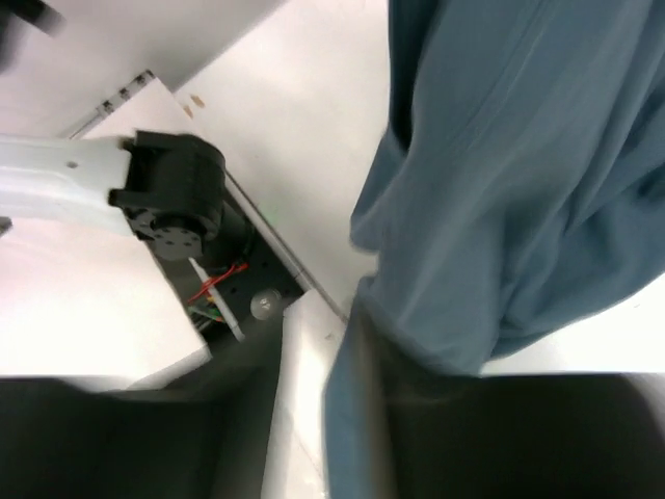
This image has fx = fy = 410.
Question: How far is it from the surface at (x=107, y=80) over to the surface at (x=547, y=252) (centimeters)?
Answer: It comes to 59.1 centimeters.

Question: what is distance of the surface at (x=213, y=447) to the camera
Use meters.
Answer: Its depth is about 0.085 meters.

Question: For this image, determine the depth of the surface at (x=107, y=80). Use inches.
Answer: That's 22.2 inches.

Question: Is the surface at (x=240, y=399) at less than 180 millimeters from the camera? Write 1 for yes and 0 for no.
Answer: 1

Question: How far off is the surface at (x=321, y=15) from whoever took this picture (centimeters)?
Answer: I'd say 52.6 centimeters.

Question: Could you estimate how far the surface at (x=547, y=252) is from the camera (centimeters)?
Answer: It's roughly 30.1 centimeters from the lens.

